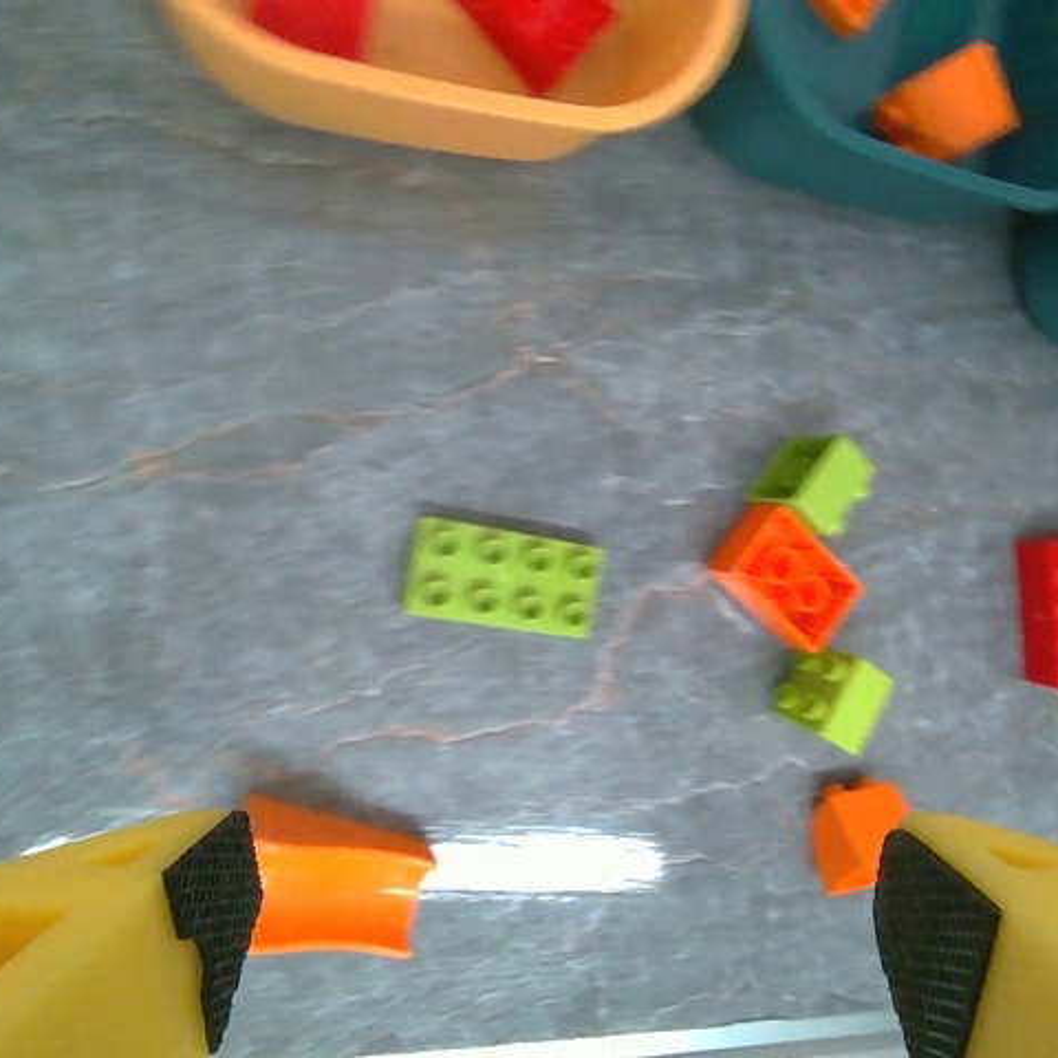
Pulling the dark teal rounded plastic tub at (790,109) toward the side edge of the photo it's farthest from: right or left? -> left
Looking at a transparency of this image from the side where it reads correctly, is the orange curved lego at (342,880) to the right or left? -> left
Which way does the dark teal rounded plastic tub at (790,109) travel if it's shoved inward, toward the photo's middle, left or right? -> left
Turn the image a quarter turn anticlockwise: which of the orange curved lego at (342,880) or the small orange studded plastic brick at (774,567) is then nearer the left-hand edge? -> the small orange studded plastic brick
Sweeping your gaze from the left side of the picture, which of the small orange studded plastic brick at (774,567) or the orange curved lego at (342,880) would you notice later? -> the small orange studded plastic brick
